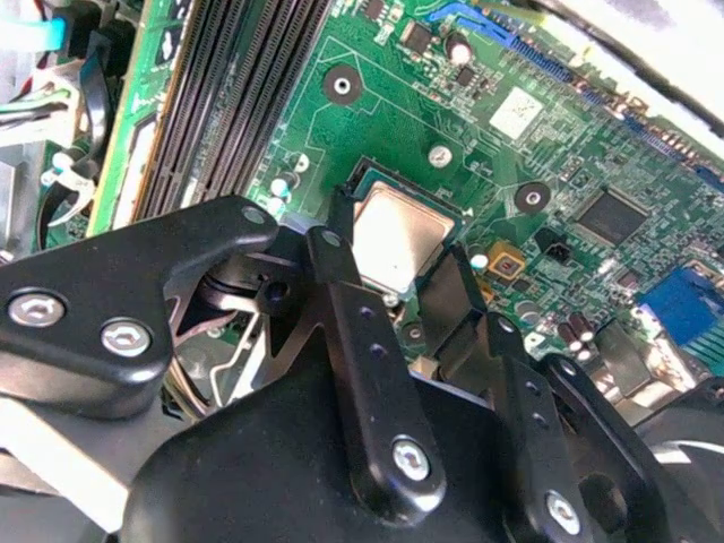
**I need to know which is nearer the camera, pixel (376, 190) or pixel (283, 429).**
Looks like pixel (283, 429).

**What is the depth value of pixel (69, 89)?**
It's 119 mm away.

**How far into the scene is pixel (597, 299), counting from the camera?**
I'd estimate 181 mm.

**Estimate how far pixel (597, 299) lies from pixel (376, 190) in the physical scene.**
roughly 106 mm

